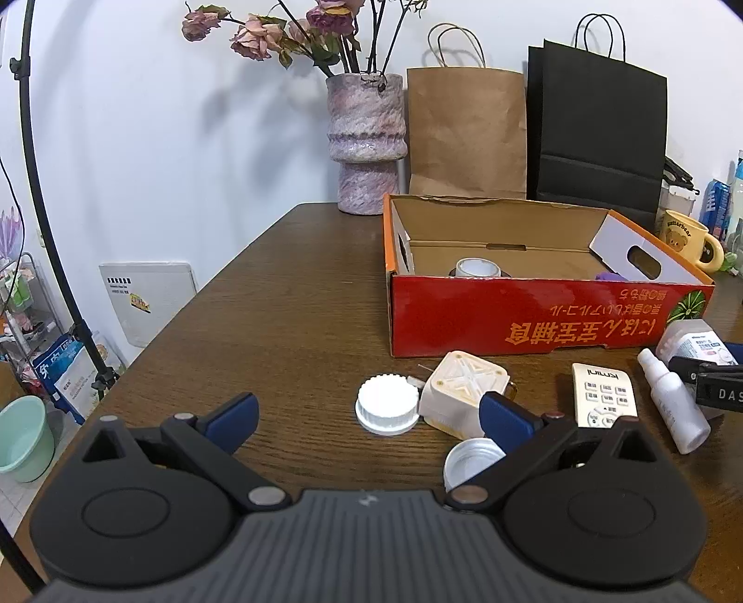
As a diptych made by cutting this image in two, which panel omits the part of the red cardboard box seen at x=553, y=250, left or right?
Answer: left
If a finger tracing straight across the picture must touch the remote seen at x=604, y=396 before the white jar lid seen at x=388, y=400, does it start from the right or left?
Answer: right
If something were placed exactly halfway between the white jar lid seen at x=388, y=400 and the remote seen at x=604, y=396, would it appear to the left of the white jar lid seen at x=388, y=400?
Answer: no
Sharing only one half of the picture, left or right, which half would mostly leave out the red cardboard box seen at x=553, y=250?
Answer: left
